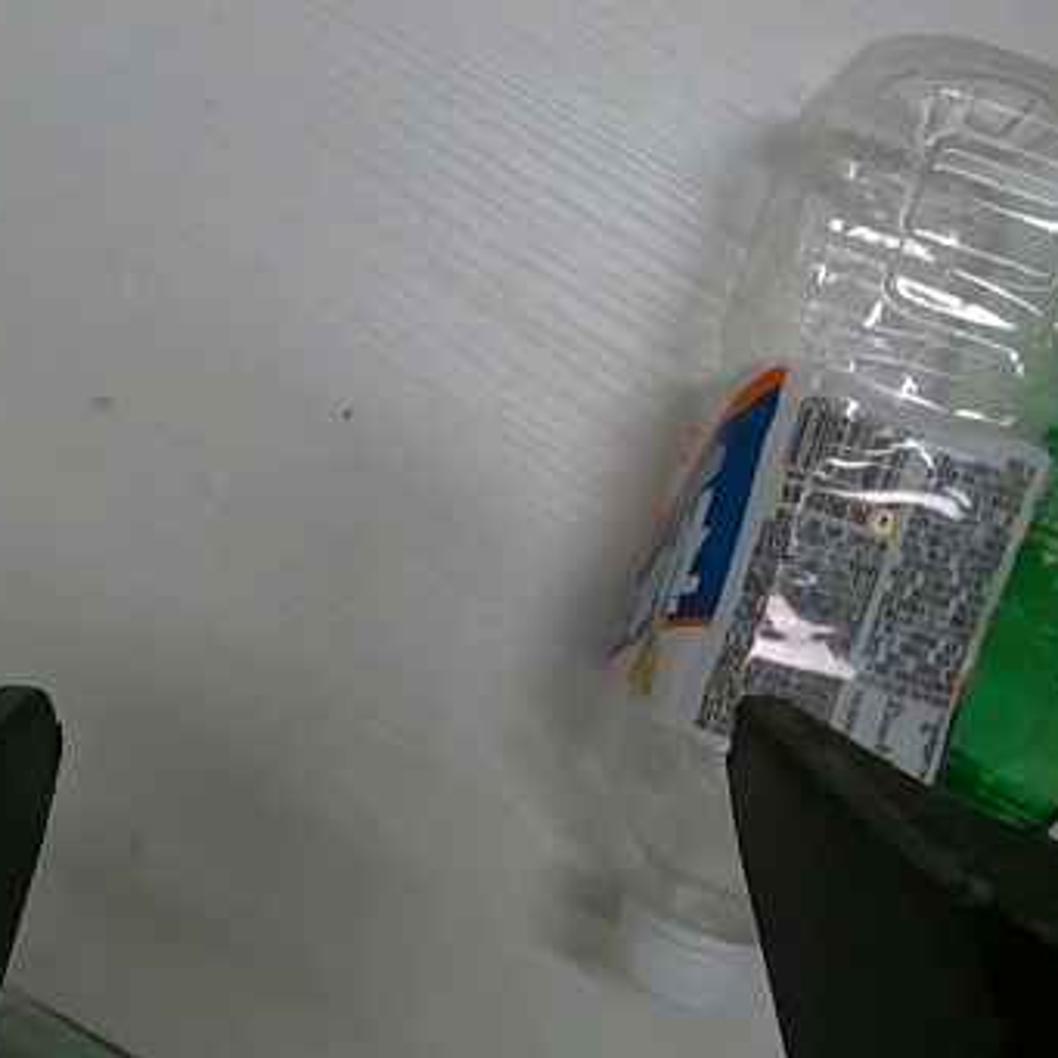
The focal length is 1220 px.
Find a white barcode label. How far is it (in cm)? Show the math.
Pixel: (876, 532)
Endpoints: (717, 534), (981, 633)
Size in pixels = sqrt((981 - 717)^2 + (633 - 534)^2) = 282 px
Physical size: about 5.3 cm
Distance = focal length * physical size / size in pixels = 1220 * 5.3 / 282 = 22.9 cm
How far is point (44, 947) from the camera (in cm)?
29.3
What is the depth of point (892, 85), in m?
0.250
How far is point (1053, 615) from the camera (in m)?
0.244
